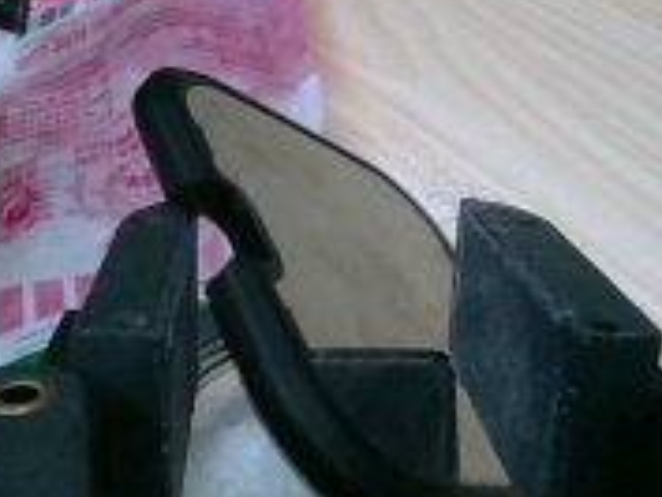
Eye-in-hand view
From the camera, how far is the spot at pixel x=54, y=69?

30.4cm

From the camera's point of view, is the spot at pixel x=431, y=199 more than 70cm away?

No

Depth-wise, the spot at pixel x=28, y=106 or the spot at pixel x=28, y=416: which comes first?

The spot at pixel x=28, y=416

